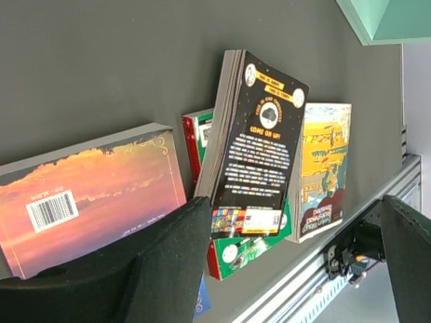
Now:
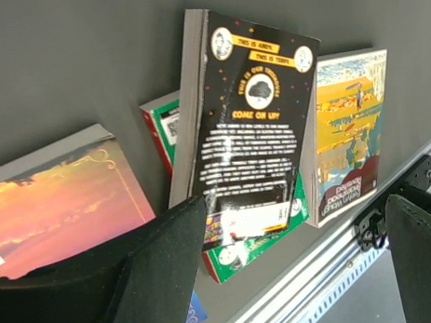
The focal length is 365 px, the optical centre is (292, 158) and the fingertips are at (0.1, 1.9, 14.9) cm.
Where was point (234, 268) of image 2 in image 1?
[232, 267]
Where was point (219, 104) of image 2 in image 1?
[243, 118]
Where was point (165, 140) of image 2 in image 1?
[199, 142]
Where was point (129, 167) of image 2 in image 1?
[176, 155]
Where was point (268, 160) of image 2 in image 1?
[270, 171]
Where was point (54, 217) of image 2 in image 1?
[119, 185]
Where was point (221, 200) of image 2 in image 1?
[235, 196]
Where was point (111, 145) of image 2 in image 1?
[168, 135]
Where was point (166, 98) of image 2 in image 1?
[202, 112]
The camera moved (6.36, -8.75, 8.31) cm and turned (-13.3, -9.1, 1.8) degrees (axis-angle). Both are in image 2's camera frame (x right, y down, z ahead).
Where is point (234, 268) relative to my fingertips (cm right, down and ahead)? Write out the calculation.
Match in image 1: (232, 267)
Lens distortion: small
With the camera's turn undone = (232, 267) rotated by (13.3, 9.1, -1.8) degrees = (294, 179)
Disparity in y = 179 - 268 = -89 px
Pixels from centre = 179 - 158 = 21 px
Depth = (focal length * move down - pixels from centre * move ahead) / disparity = (365 * (-8.75) - 21 * 8.31) / (-89) = (-3193.75 - 174.51) / (-89) = -3368.26 / (-89) = 37.8 cm
Right of the camera = (x - centre x) * depth / focal length = (234 - 292) * 37.8 / 365 = -6.0 cm
Down from the camera = (y - centre y) * depth / focal length = (268 - 158) * 37.8 / 365 = 11.4 cm
Offset = (right, down, depth) - fingertips = (-6.0, 11.4, 37.8) - (0.1, 1.9, 14.9) = (-6.1, 9.5, 22.9) cm
Between the fingers? no
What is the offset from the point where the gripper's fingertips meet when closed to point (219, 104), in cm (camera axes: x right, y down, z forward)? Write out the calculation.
Match in image 1: (243, 118)
Lens distortion: small
With the camera's turn undone = (243, 118) rotated by (13.3, 9.1, -1.8) degrees = (298, 30)
Disparity in x = 298 - 219 = 79 px
Pixels from centre = 298 - 292 = 6 px
Depth = (focal length * move right - pixels from centre * move ahead) / disparity = (365 * 6.36 - 6 * 8.31) / 79 = (2321.4 - 49.86) / 79 = 2271.54 / 79 = 28.8 cm
Right of the camera = (x - centre x) * depth / focal length = (219 - 292) * 28.8 / 365 = -5.8 cm
Down from the camera = (y - centre y) * depth / focal length = (104 - 158) * 28.8 / 365 = -4.3 cm
Offset = (right, down, depth) - fingertips = (-5.8, -4.3, 28.8) - (0.1, 1.9, 14.9) = (-5.9, -6.2, 13.9) cm
Between the fingers? no
